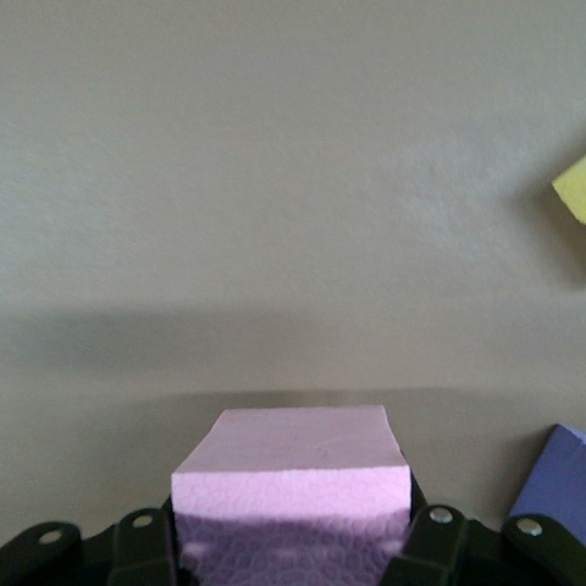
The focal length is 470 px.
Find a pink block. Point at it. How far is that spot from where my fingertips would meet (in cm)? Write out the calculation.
Where the fingertips would meet: pixel (302, 467), depth: about 16.4 cm
Pink block: pixel (291, 497), depth: about 11.0 cm
Ahead = object depth - fingertip depth = 11.0 - 16.4 = -5.4 cm
Right of the fingertips: about 0.1 cm
Down from the fingertips: about -1.3 cm
Distance = sqrt(ahead^2 + right^2 + down^2) = sqrt((-5.4)^2 + 0.1^2 + (-1.3)^2) = 5.6 cm
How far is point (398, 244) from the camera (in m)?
0.23
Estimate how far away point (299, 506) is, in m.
0.11
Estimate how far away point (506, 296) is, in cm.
23.5
